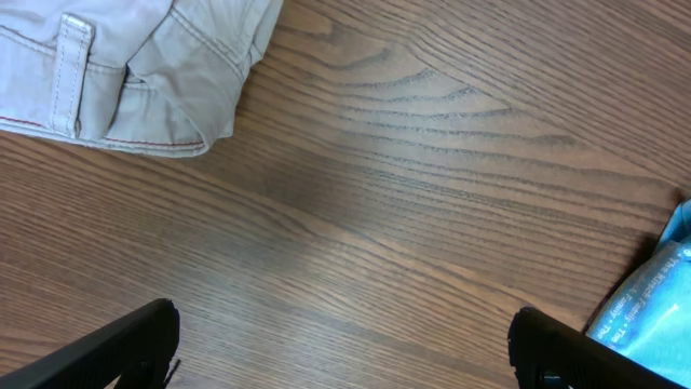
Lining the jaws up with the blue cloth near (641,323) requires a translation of 22.5 centimeters to the right and 13.1 centimeters down.
